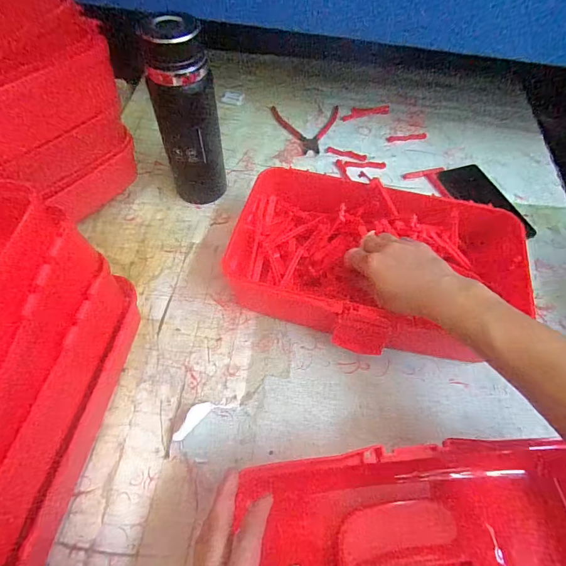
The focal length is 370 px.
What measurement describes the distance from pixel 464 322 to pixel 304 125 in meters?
0.516

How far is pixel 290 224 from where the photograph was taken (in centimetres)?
51.8

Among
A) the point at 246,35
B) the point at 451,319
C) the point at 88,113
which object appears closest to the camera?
the point at 451,319

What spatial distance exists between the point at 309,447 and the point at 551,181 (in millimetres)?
610

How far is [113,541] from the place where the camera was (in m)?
0.357

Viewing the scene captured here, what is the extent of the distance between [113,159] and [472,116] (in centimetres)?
66.6

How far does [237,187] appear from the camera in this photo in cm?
61.5

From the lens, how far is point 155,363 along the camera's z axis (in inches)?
17.75

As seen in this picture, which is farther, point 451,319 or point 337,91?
point 337,91

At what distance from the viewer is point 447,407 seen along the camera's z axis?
43.7cm

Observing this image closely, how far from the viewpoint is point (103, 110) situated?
0.461 m

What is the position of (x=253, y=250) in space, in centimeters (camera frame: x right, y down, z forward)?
(-3.9, -4.4, 48.9)

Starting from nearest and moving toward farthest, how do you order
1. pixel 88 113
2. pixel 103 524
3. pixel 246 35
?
pixel 103 524 < pixel 88 113 < pixel 246 35

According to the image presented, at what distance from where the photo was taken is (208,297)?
0.500 metres

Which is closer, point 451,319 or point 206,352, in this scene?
point 451,319

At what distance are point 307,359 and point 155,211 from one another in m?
0.331

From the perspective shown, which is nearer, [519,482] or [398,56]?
[519,482]

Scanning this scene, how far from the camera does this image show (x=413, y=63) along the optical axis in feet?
2.344

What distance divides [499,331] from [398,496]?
20.2 centimetres

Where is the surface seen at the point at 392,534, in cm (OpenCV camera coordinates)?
(10.8, 24.8, 36.3)

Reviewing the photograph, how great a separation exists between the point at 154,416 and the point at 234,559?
0.197m

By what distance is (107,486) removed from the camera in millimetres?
383

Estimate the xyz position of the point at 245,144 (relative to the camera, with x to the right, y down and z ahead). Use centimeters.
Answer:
(-6.7, -24.7, 65.9)
